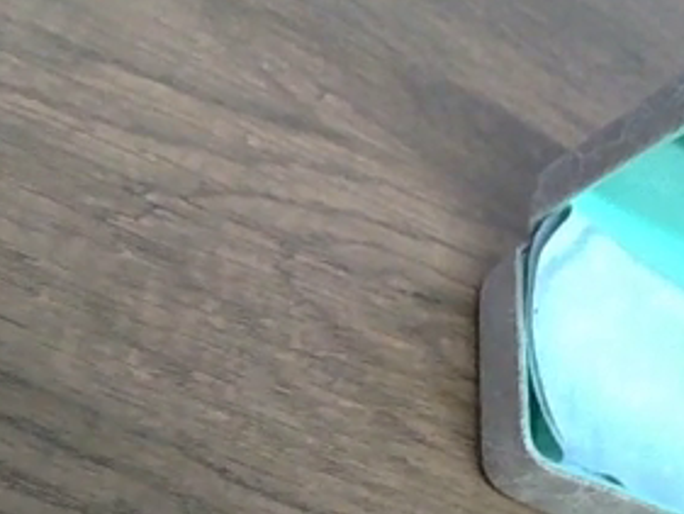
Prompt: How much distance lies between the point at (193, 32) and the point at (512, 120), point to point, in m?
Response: Looks like 0.112 m.

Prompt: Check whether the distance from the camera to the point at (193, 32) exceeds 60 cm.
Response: Nope.

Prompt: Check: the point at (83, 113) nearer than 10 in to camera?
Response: Yep.

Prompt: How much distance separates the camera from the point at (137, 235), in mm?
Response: About 201 mm.

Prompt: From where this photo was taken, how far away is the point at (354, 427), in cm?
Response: The point at (354, 427) sits about 20.6 cm away.

